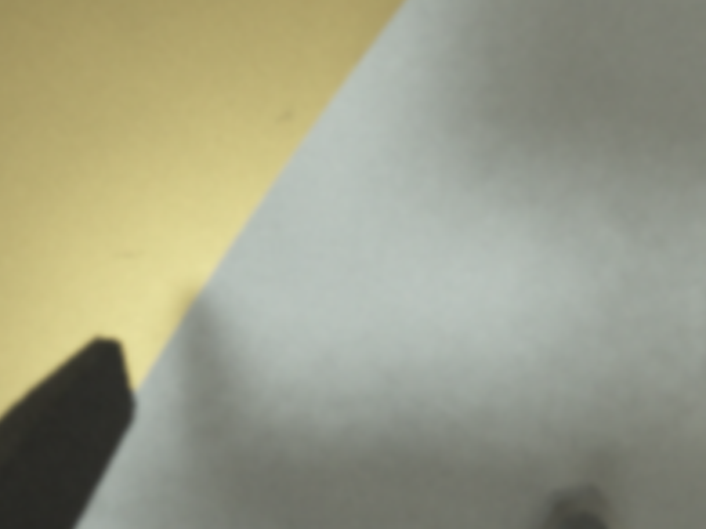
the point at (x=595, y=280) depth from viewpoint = 130 mm
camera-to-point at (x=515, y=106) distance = 132 mm
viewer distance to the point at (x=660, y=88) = 129 mm
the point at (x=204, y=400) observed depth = 136 mm
